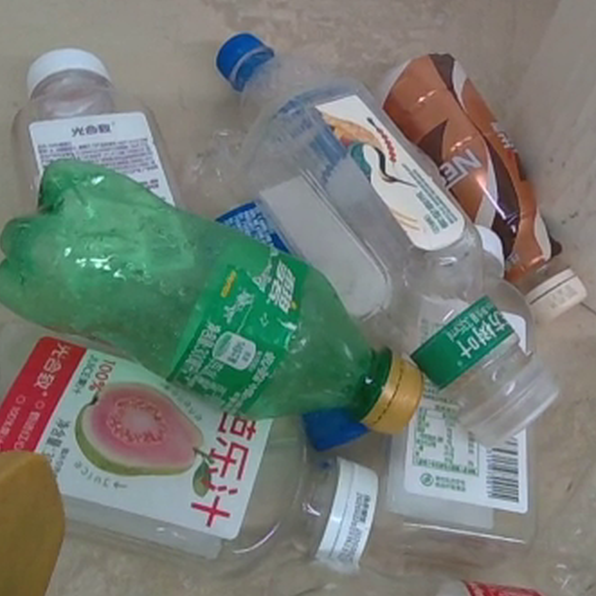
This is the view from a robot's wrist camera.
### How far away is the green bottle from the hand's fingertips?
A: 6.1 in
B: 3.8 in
A

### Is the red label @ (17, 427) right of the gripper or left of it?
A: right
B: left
B

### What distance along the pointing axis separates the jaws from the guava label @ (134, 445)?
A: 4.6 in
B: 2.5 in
A

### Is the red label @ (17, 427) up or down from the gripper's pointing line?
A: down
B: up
A

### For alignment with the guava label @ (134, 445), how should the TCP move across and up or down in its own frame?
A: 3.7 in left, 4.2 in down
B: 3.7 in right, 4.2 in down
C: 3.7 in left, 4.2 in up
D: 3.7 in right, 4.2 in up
A

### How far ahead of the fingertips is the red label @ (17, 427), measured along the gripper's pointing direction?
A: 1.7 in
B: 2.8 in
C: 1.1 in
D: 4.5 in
D

